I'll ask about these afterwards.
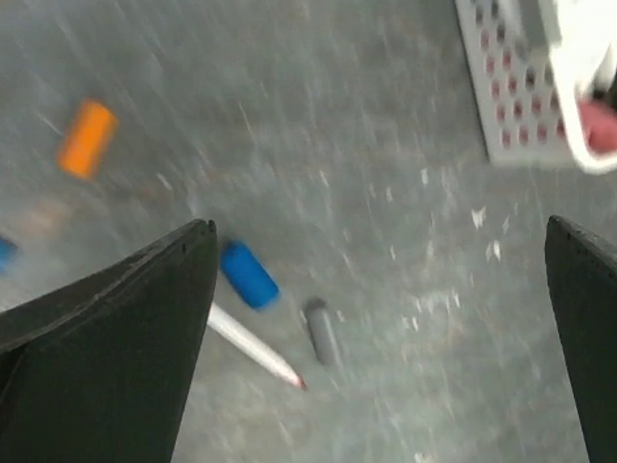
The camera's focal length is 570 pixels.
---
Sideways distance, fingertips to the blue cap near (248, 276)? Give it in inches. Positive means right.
-2.5

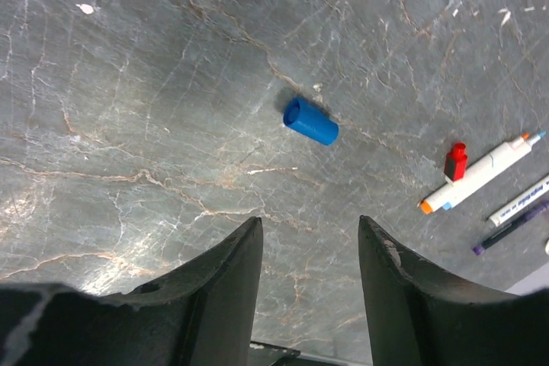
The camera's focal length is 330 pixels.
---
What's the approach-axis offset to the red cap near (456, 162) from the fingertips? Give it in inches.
3.8

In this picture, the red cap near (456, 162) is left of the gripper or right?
right

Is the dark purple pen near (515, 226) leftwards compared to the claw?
no

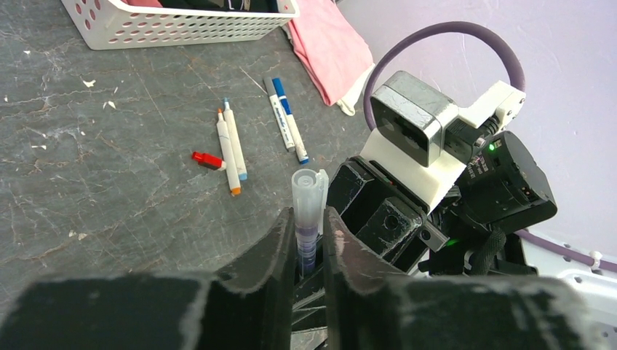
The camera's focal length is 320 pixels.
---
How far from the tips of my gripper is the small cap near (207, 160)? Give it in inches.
9.5

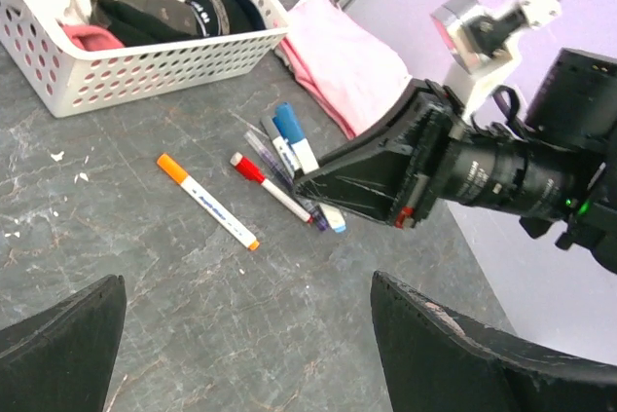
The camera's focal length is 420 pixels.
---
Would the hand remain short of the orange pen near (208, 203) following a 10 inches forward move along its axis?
no

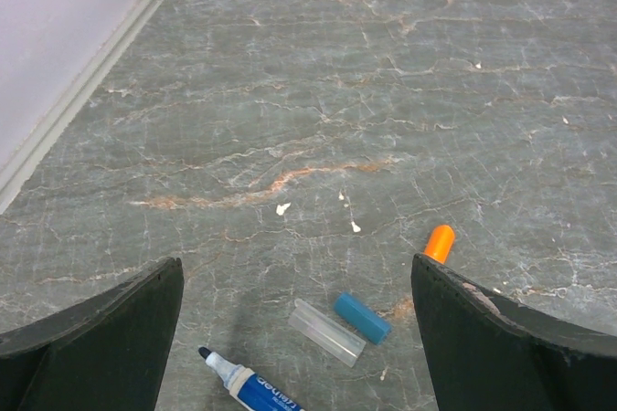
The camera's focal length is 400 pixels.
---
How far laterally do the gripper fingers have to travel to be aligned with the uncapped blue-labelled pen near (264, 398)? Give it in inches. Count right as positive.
-0.6

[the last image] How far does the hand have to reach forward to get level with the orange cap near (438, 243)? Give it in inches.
1.9

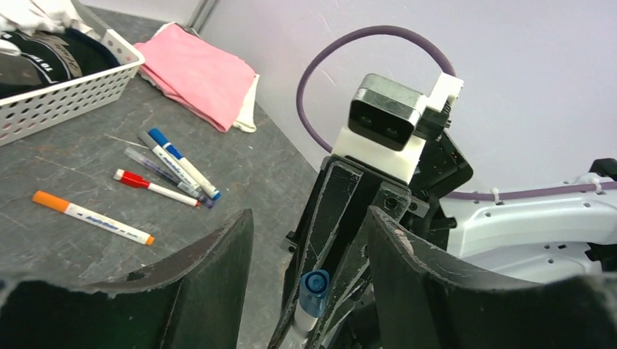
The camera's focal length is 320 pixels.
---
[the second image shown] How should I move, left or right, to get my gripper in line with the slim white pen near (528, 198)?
right

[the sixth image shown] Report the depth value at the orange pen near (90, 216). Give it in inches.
13.3

